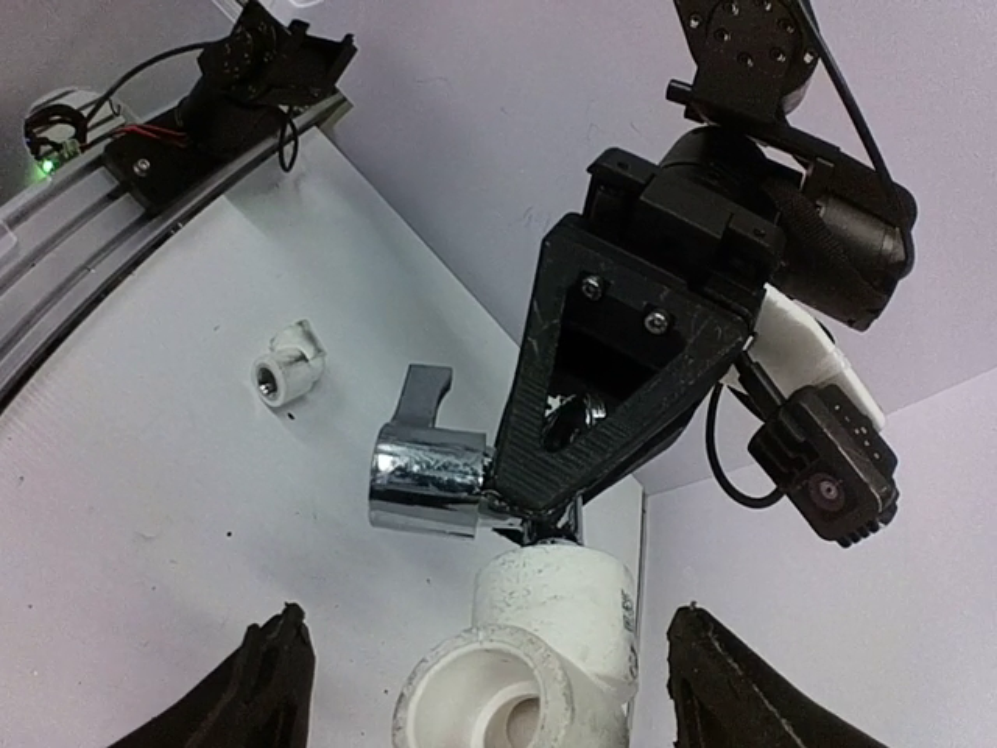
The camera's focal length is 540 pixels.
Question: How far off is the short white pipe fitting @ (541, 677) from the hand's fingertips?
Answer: 1.4 cm

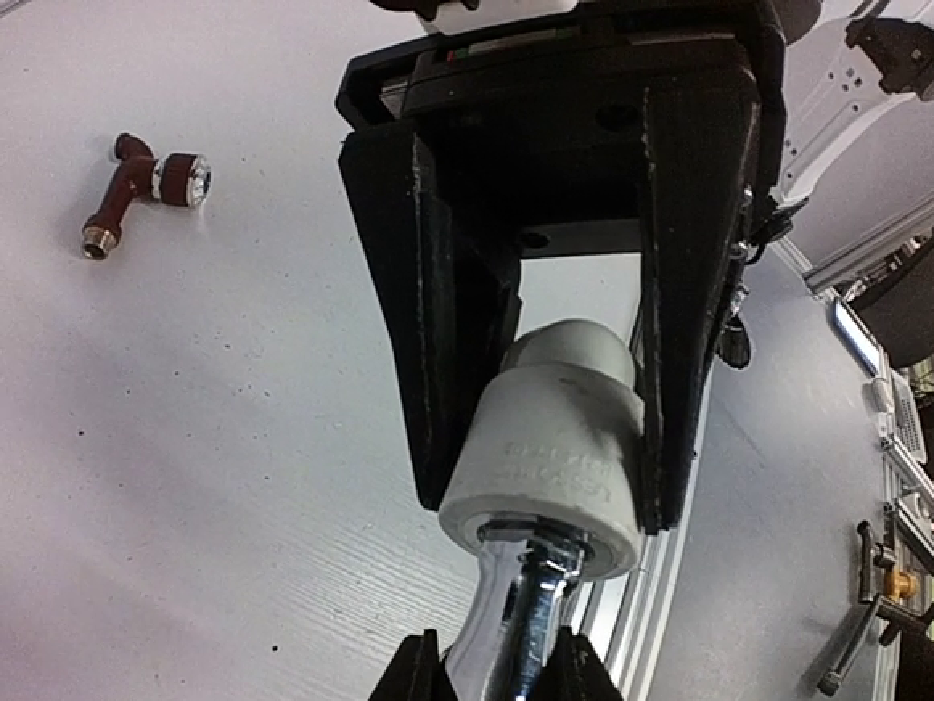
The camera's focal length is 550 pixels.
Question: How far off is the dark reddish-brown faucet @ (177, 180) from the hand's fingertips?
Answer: 35.2 cm

